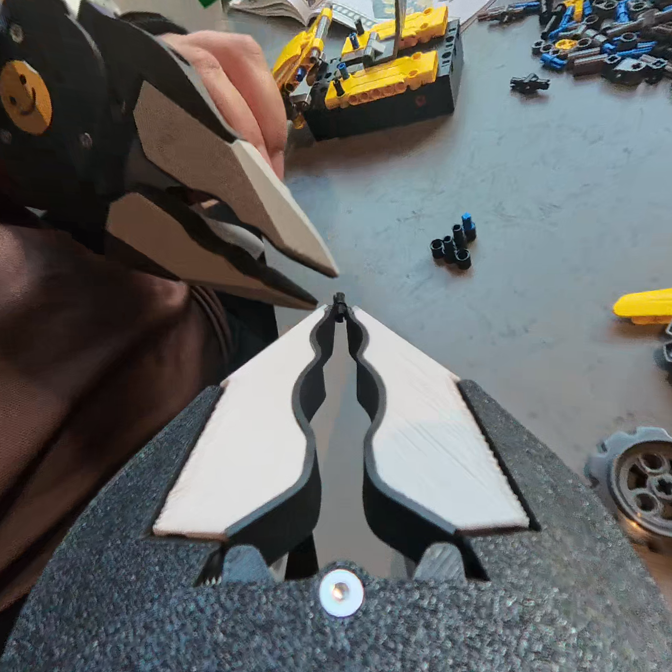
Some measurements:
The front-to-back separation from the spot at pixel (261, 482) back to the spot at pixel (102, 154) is 3.7 in.
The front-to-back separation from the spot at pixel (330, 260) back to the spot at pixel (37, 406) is 2.7 in.
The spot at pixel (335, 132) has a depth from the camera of 11.4 in.
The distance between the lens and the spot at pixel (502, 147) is 8.9 in.
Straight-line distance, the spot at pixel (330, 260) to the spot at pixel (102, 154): 4.2 in.
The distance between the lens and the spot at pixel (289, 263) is 9.9 in.
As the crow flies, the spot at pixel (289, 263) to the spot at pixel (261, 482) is 7.8 in.
